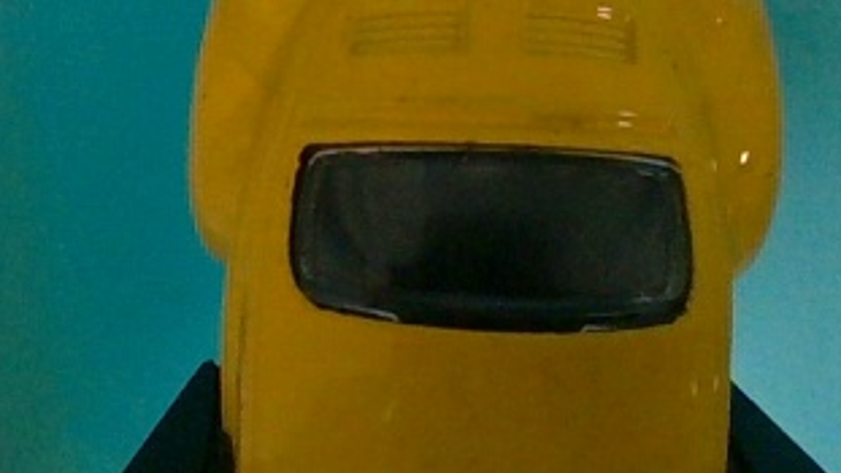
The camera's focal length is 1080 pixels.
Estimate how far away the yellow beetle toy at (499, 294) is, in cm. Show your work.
Physical size ≈ 3.5 cm
Endpoints: (228, 294), (731, 294)
Size in pixels = 731 − 228 = 503 px
Distance from the camera = focal length × physical size ÷ size in pixels = 1080 × 3.5 ÷ 503 = 7.5 cm
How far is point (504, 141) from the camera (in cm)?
7.2
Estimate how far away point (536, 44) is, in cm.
7.4
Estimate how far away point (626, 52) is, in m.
0.07
